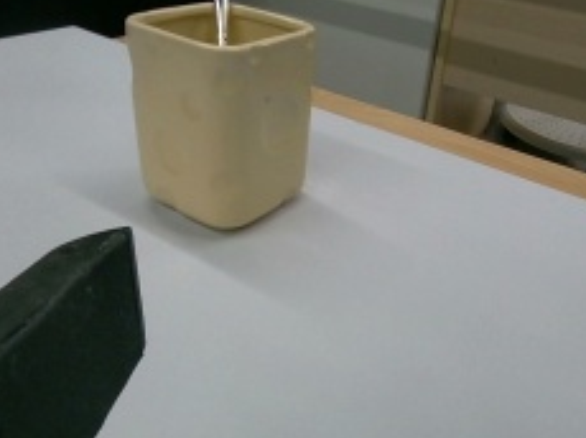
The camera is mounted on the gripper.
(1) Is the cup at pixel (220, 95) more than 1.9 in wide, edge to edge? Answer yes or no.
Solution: yes
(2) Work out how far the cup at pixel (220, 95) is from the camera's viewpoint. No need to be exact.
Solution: 27 cm
